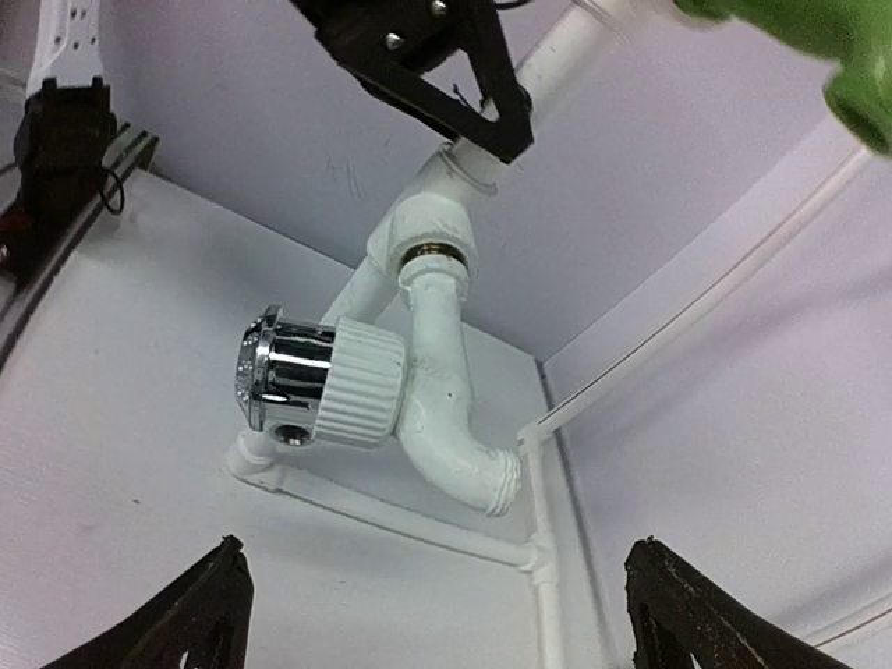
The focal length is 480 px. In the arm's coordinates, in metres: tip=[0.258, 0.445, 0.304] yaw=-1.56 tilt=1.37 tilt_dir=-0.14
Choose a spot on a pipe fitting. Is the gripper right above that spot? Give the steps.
Pipe fitting: pixel (418, 230)
Spot straight below the gripper: (183, 667)
Error right in the picture ≈ -0.014 m (measured parallel to the ground, though from here the point appears right of the landing spot)
Error up in the picture ≈ 0.128 m
Picture right, in the arm's axes = (cos(yaw), sin(yaw)) = (cos(-1.56), sin(-1.56)) = (0.011, -1.000)
Picture up, in the arm's axes = (-sin(yaw), cos(yaw)) = (1.000, 0.011)
Move = error right * picture right + error up * picture up = -0.014 * (0.011, -1.000) + 0.128 * (1.000, 0.011) = (0.128, 0.015) m
New position = tip + move = (0.258, 0.445) + (0.128, 0.015) = (0.386, 0.460) m
Distance to move = sqrt(0.128^2 + 0.015^2) = 0.129 m
Lined up (within 0.02 m)? 0.129 >= 0.02, so no
